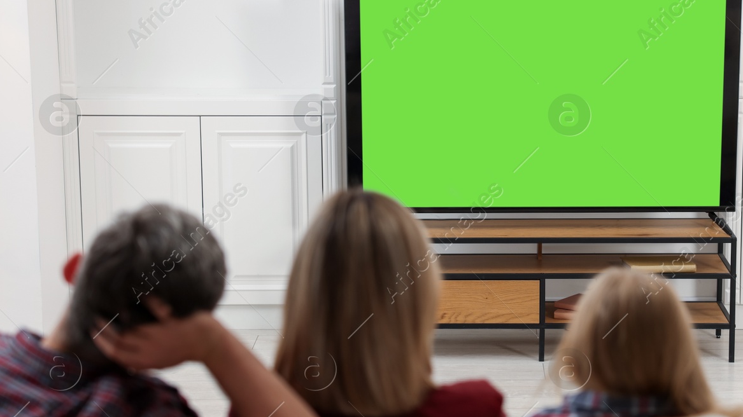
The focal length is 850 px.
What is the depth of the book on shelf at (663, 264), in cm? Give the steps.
Endpoints: (624, 263), (695, 263)
Real size ≈ 29.2 cm
Size in pixels = 695 - 624 = 71 px
Depth = focal length * real size / size in pixels = 850 * 29.2 / 71 = 349.6 cm
